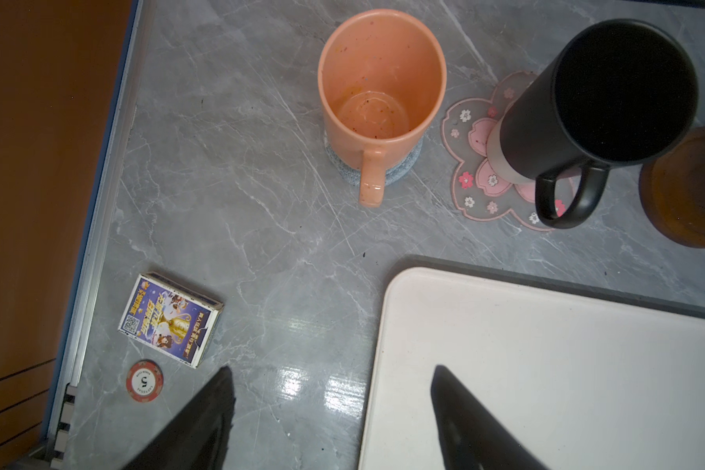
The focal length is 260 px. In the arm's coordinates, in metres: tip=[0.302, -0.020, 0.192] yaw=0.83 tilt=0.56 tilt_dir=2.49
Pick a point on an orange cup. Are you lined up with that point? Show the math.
Orange cup: pixel (377, 82)
Spot straight below the gripper: (340, 301)
Offset right in the picture ≈ 0.038 m
Offset up in the picture ≈ 0.199 m
Picture right, in the arm's axes = (cos(yaw), sin(yaw)) = (cos(0.83), sin(0.83)) = (0.675, 0.738)
Picture up, in the arm's axes = (-sin(yaw), cos(yaw)) = (-0.738, 0.675)
Move = offset right × picture right + offset up × picture up = 0.038 × (0.675, 0.738) + 0.199 × (-0.738, 0.675) = (-0.121, 0.162) m
New position = tip + move = (0.302, -0.020) + (-0.121, 0.162) = (0.181, 0.142) m
Length of the move = √((-0.121)² + 0.162²) = 0.202 m
Lined up (within 0.02 m)? 0.202 ≥ 0.02, so no
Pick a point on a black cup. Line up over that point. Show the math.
Black cup: pixel (602, 106)
Spot straight below the gripper: (340, 301)
Offset right in the picture ≈ 0.215 m
Offset up in the picture ≈ 0.155 m
Picture right, in the arm's axes = (cos(yaw), sin(yaw)) = (cos(0.83), sin(0.83)) = (0.675, 0.738)
Picture up, in the arm's axes = (-sin(yaw), cos(yaw)) = (-0.738, 0.675)
Move = offset right × picture right + offset up × picture up = 0.215 × (0.675, 0.738) + 0.155 × (-0.738, 0.675) = (0.031, 0.263) m
New position = tip + move = (0.302, -0.020) + (0.031, 0.263) = (0.333, 0.243) m
Length of the move = √(0.031² + 0.263²) = 0.265 m
Lined up before the move (within 0.02 m)? 0.265 ≥ 0.02, so no
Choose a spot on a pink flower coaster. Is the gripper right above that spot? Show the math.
Pink flower coaster: pixel (479, 163)
Spot straight below the gripper: (340, 301)
Offset right in the picture ≈ 0.145 m
Offset up in the picture ≈ 0.132 m
Picture right, in the arm's axes = (cos(yaw), sin(yaw)) = (cos(0.83), sin(0.83)) = (0.675, 0.738)
Picture up, in the arm's axes = (-sin(yaw), cos(yaw)) = (-0.738, 0.675)
Move = offset right × picture right + offset up × picture up = 0.145 × (0.675, 0.738) + 0.132 × (-0.738, 0.675) = (0.000, 0.196) m
New position = tip + move = (0.302, -0.020) + (0.000, 0.196) = (0.302, 0.176) m
Length of the move = √(0.000² + 0.196²) = 0.196 m
Lined up (within 0.02 m)? 0.196 ≥ 0.02, so no
